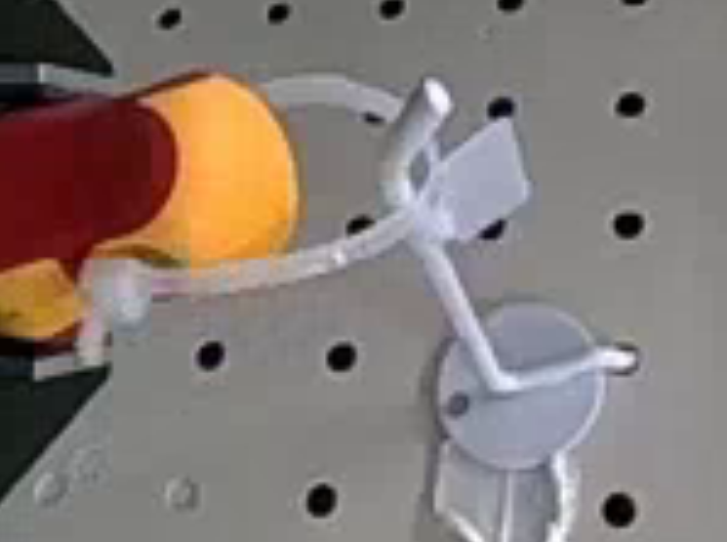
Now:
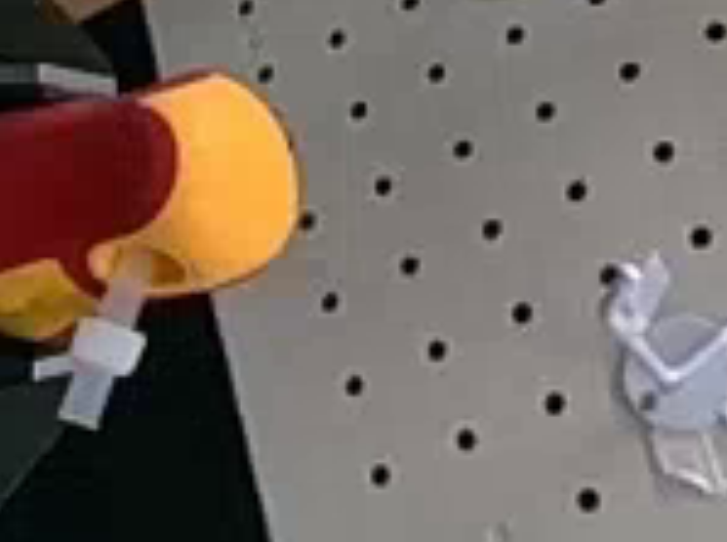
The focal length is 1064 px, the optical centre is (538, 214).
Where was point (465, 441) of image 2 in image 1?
[209, 358]
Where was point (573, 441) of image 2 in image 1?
[339, 416]
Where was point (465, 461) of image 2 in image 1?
[196, 382]
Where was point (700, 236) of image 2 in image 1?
[627, 223]
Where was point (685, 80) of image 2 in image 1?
[698, 32]
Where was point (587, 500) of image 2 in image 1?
[320, 501]
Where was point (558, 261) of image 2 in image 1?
hidden
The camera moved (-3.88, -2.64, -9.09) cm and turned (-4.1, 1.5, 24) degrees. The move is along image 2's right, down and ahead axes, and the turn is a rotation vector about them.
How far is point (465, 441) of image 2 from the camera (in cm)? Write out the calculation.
Same point in image 1: (209, 358)
Lens distortion: small
Corrected for the turn = (209, 358) rotated by (4.1, -1.5, -24) degrees = (254, 410)
Shift in x = 254 - 465 = -211 px
Pixels from centre = 254 - 538 = -284 px
Depth = (focal length × move right - pixels from centre × move ahead) / shift = (1064 × (-3.88) - (-284) × (-9.09)) / (-211) = (-4128.32 - 2581.56) / (-211) = -6709.88 / (-211) = 31.8 cm
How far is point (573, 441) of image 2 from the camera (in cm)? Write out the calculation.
Same point in image 1: (339, 416)
Lens distortion: small
Corrected for the turn = (339, 416) rotated by (4.1, -1.5, -24) degrees = (397, 409)
Shift in x = 397 - 573 = -176 px
Pixels from centre = 397 - 538 = -141 px
Depth = (focal length × move right - pixels from centre × move ahead) / shift = (1064 × (-3.88) - (-141) × (-9.09)) / (-176) = (-4128.32 - 1281.69) / (-176) = -5410.01 / (-176) = 30.7 cm
